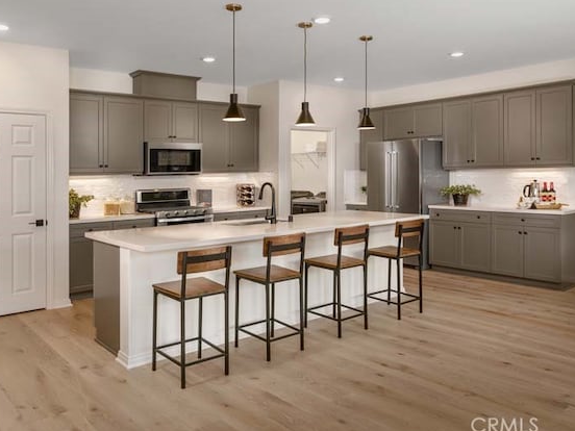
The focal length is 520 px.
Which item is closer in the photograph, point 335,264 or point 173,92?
point 335,264

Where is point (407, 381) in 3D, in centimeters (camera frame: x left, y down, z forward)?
(-79, 109, 347)

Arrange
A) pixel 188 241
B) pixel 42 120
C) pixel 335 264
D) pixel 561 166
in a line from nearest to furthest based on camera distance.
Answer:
pixel 188 241
pixel 335 264
pixel 42 120
pixel 561 166

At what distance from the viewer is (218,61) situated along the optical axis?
623cm

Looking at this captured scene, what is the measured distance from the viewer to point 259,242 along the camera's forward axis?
441 centimetres

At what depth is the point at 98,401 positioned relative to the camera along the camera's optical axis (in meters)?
3.14

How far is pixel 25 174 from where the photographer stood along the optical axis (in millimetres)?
5202

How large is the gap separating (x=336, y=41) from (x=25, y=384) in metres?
4.14

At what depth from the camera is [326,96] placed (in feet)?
26.3

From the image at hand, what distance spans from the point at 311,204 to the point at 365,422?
5.76 metres

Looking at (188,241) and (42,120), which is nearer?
(188,241)

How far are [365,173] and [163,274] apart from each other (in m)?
5.48

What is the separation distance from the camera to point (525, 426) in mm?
2873

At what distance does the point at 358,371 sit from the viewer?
365cm

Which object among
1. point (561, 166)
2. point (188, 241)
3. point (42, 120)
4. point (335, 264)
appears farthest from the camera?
point (561, 166)

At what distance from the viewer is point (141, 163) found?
655 centimetres

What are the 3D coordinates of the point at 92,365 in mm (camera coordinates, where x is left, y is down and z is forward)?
(1400, 1079, 3710)

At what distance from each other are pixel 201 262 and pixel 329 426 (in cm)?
129

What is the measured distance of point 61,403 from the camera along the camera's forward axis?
10.2 ft

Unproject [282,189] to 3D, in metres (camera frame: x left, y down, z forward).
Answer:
(0.07, -0.37, 7.53)

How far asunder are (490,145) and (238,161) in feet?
11.2

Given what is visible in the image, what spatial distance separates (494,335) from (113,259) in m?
3.17
